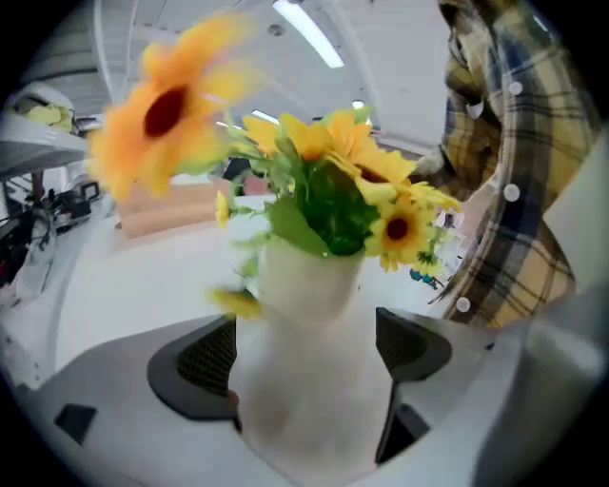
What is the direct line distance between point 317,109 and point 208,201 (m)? 4.86m
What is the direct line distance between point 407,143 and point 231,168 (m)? 4.62m
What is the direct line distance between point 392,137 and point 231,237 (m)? 5.14m
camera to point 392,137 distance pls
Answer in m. 3.33m
